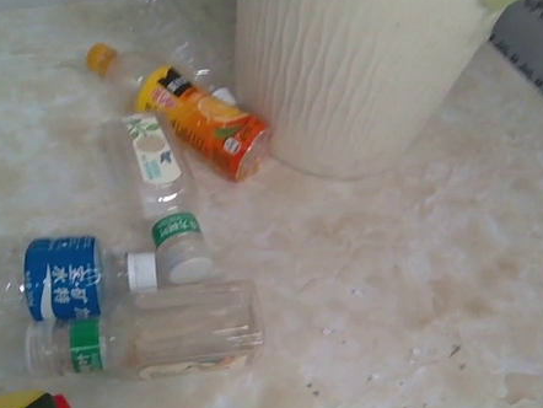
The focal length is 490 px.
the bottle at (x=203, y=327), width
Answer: 6.1 cm.
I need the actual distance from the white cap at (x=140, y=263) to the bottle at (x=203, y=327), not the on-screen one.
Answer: 7.1 cm.
